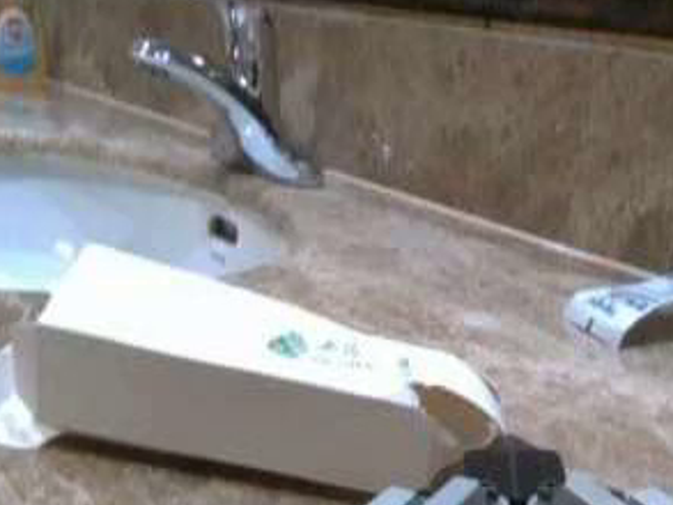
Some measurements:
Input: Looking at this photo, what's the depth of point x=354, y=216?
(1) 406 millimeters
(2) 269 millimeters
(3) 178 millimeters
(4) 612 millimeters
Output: 4
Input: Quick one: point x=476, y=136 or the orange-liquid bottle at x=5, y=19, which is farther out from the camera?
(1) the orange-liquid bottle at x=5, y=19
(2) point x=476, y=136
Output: 1
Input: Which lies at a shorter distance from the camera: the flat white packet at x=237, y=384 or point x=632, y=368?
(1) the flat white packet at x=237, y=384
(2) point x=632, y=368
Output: 1
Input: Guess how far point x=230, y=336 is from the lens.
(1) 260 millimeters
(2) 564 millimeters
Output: 1
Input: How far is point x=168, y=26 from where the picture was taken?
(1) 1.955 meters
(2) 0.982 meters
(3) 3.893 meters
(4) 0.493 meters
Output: 2
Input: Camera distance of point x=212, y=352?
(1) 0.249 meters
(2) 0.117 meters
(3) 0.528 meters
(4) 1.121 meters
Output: 1
